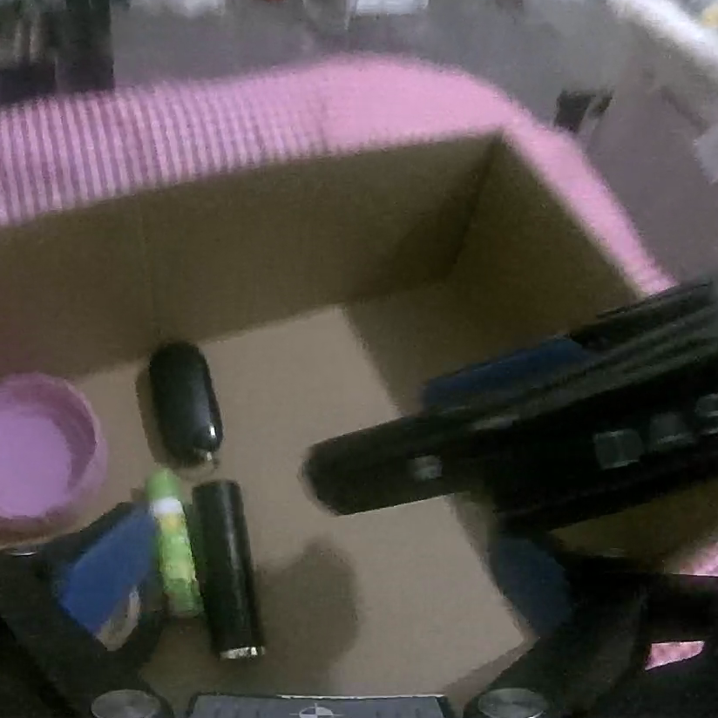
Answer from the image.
Prompt: Does the black cylinder @ column 231, row 579 come after or before the image centre in a right-to-left scan?
Response: After

Prompt: One statement says the green tube is right of the image centre; another says it is left. Which should be rejected, the first or the second?
Response: The first

Prompt: If the photo is rotated 90 degrees clockwise, which ends up farther left: the black key fob or the black cylinder @ column 231, row 579?
Response: The black cylinder

